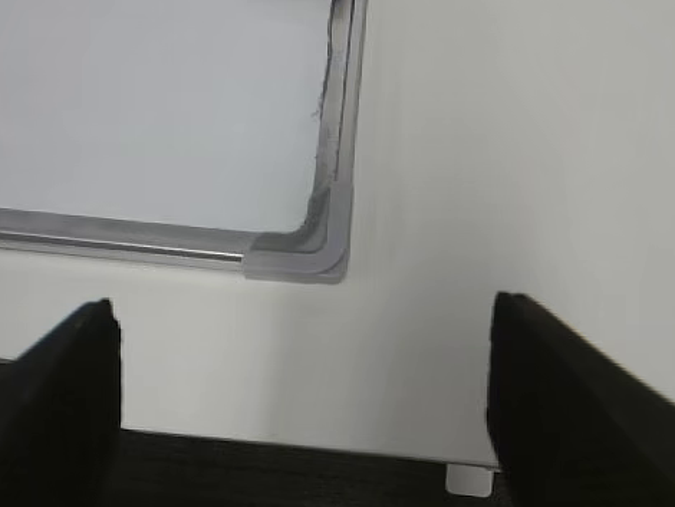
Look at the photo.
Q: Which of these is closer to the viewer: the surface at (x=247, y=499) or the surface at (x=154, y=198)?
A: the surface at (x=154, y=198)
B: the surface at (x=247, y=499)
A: A
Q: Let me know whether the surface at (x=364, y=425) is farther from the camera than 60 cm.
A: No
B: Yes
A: A
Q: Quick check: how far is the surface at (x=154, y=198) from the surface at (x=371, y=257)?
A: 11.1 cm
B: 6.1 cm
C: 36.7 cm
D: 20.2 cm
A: A
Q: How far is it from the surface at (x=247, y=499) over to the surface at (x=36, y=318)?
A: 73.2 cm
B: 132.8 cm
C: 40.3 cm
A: A
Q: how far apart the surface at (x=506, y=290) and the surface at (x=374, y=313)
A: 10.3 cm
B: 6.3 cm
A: B
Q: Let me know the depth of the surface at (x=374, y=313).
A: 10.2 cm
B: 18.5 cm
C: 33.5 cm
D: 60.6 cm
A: C
